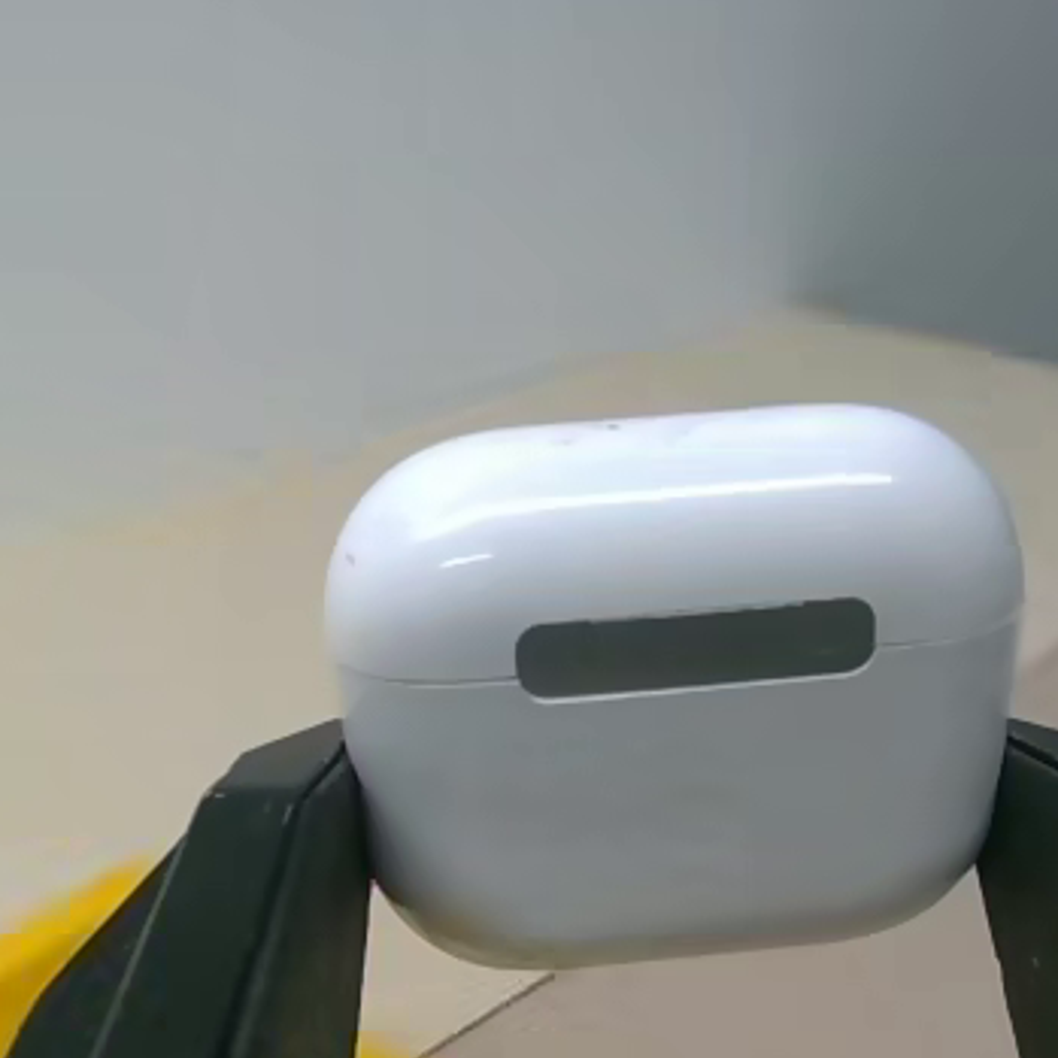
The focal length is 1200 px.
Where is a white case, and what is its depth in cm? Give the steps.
Pixel: (801, 562)
Endpoints: (346, 713), (1014, 659)
Size in pixels = sqrt((1014 - 346)^2 + (713 - 659)^2) = 670 px
Real size ≈ 4.6 cm
Depth = focal length * real size / size in pixels = 1200 * 4.6 / 670 = 8.2 cm
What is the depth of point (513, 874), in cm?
8.7
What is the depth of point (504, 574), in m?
0.078
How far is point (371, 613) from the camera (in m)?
0.079
